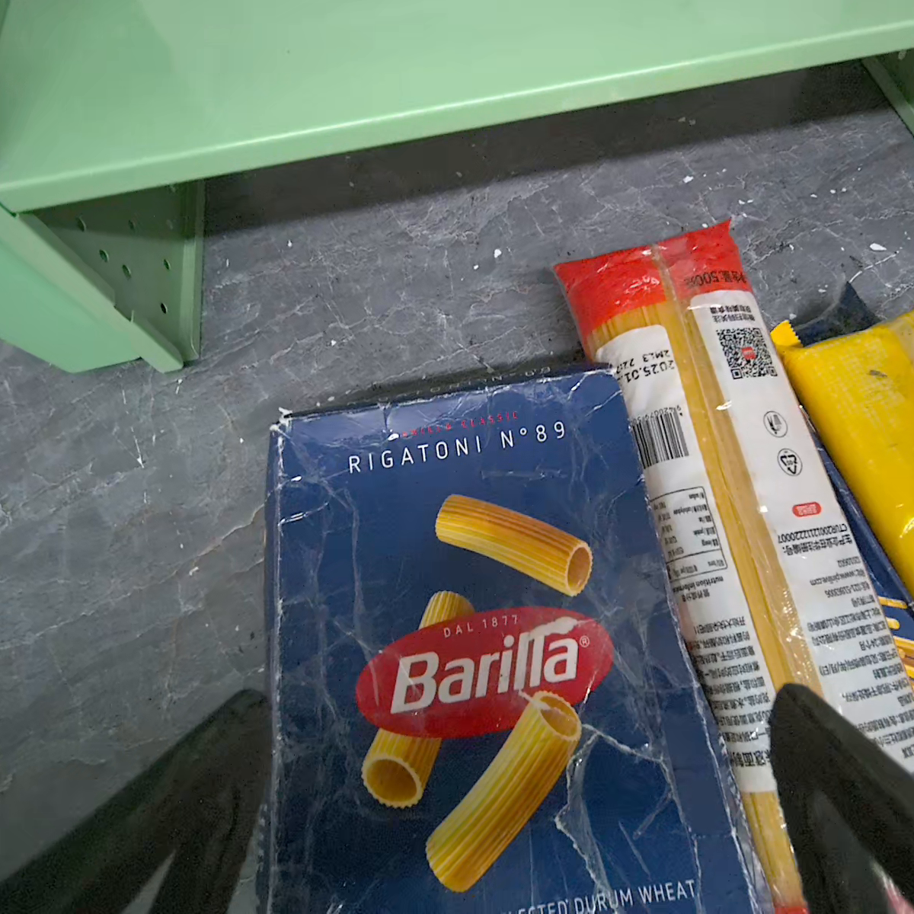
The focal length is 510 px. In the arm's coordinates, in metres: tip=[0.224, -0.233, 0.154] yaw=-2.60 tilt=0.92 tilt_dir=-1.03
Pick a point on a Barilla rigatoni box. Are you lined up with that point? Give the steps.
Barilla rigatoni box: pixel (503, 769)
Going straight down, the gripper lands at: (516, 716)
Offset right in the image: about -0.004 m
Offset up in the image: about -0.015 m
Image right, in the arm's axes = (cos(yaw), sin(yaw)) = (cos(-2.60), sin(-2.60)) = (-0.857, -0.516)
Image up, in the arm's axes = (-sin(yaw), cos(yaw)) = (0.516, -0.857)
Move = offset right * image right + offset up * image up = -0.004 * (-0.857, -0.516) + (-0.015) * (0.516, -0.857) = (-0.004, 0.015) m
New position = tip + move = (0.224, -0.233) + (-0.004, 0.015) = (0.220, -0.218) m
Distance to move = sqrt((-0.004)^2 + 0.015^2) = 0.016 m
Lined up (within 0.02 m)? 0.016 < 0.02, so yes
